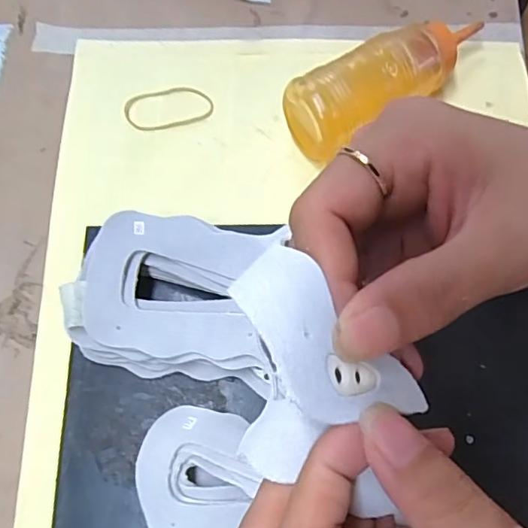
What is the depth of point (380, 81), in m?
0.31
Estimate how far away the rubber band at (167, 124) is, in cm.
35.0
